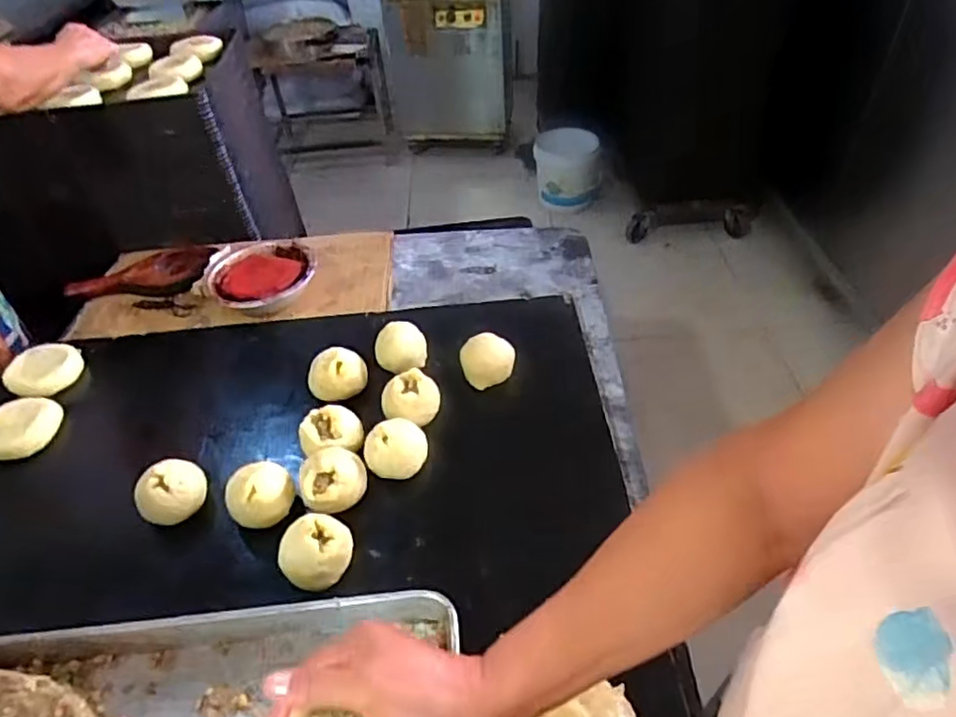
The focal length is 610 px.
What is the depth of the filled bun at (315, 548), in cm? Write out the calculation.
Edges: (315, 513), (315, 592)
Physical span: about 8.7 cm
Apparent span = 592 - 513 = 79 px
Depth = focal length * physical span / apparent span = 610 * 8.7 / 79 = 67.2 cm
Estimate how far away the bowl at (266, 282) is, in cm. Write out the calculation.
Edges: (209, 293), (311, 255)
Physical span: about 19.0 cm
Apparent span = sqrt((311 - 209)^2 + (293 - 255)^2) = 109 px
Depth = focal length * physical span / apparent span = 610 * 19.0 / 109 = 106.3 cm
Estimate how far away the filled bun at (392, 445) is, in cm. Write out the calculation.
Edges: (363, 449), (428, 449)
Physical span: about 8.3 cm
Apparent span = 428 - 363 = 65 px
Depth = focal length * physical span / apparent span = 610 * 8.3 / 65 = 77.9 cm
